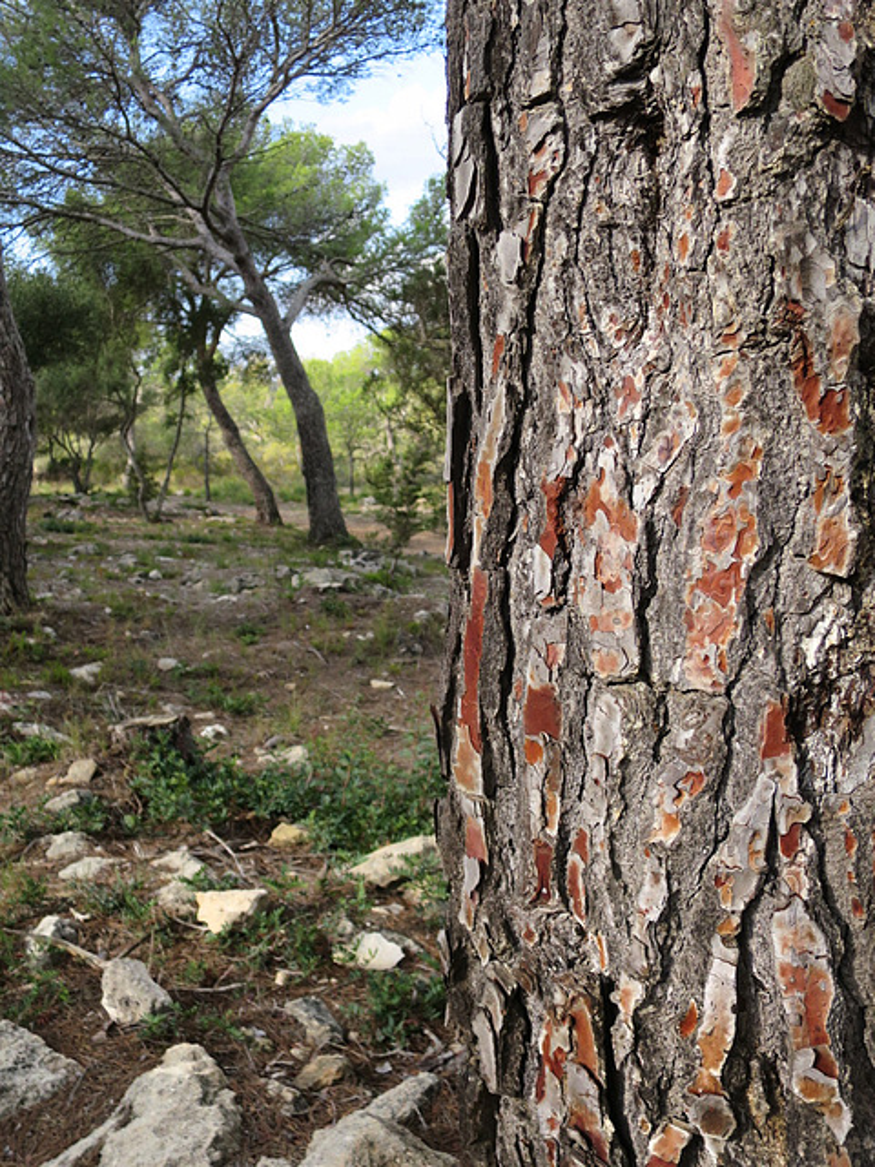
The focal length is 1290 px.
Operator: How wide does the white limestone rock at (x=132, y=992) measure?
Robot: 0.16 meters.
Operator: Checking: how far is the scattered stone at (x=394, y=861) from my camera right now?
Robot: 3.77 meters.
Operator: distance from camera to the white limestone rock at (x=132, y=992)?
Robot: 3.11 meters.
